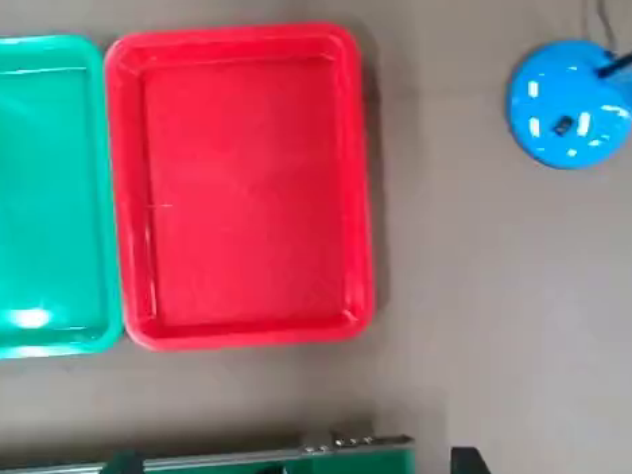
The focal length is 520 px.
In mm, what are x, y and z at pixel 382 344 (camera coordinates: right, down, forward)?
(74, 120, 575)

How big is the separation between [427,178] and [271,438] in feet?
1.111

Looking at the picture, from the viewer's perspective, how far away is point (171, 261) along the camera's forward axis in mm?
576

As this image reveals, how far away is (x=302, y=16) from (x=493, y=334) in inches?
16.18

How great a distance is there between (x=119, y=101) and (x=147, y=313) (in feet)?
0.737

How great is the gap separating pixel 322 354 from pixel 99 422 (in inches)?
10.28

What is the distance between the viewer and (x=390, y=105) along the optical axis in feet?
1.908

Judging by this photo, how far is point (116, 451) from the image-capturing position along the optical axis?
1.885ft

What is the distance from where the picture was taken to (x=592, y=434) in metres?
0.570

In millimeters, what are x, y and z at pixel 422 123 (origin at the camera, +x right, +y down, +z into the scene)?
(118, -125, 581)

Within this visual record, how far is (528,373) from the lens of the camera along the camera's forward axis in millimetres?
573

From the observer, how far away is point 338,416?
57.3 cm

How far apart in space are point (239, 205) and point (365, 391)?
0.250m

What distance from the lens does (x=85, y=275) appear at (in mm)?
577

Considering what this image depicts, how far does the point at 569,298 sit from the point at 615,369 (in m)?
0.098

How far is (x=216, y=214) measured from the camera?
577 millimetres

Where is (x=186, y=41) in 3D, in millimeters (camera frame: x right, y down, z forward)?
(-133, -202, 553)

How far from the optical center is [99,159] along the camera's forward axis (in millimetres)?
558
